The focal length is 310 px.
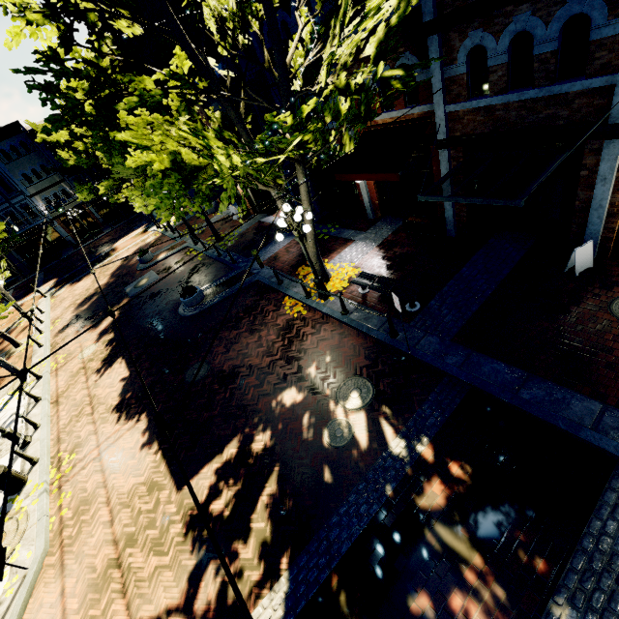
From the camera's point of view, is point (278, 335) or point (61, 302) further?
point (61, 302)

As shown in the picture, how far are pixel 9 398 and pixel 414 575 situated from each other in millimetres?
18318

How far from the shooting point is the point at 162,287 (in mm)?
18016

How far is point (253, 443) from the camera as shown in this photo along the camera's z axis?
8094mm

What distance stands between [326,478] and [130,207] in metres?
43.4

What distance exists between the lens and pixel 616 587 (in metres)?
4.29

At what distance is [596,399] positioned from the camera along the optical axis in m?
5.93

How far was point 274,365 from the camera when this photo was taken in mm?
9961

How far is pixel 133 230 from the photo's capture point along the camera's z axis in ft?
104

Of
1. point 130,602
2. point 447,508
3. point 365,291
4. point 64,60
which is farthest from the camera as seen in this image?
point 365,291

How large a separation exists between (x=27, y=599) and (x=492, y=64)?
16711 mm

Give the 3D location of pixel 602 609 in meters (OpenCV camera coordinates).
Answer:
(3.97, 4.07, 4.20)

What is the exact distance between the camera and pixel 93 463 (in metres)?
9.64

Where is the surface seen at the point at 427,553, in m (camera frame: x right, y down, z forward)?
(2.01, 4.15, 5.26)

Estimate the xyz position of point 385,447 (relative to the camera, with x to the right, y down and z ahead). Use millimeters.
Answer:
(1672, 3035, 6816)

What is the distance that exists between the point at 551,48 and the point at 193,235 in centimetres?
1925

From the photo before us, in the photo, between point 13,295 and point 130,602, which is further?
point 13,295

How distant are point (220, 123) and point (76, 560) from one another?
12.6 m

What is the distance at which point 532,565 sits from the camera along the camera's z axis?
4.73 metres

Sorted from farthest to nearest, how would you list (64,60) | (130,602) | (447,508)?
1. (64,60)
2. (130,602)
3. (447,508)

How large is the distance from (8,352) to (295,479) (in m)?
21.6

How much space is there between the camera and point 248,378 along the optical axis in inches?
391

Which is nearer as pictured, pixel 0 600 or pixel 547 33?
pixel 547 33
